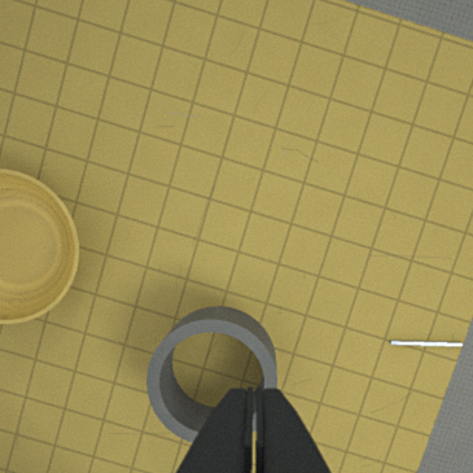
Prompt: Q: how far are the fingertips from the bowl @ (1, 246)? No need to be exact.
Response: 0.33 metres

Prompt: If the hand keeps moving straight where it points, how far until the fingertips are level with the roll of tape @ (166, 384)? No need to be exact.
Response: 0.24 metres

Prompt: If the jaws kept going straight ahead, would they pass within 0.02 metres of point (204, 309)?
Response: No

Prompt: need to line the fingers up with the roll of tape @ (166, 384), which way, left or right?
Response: Left

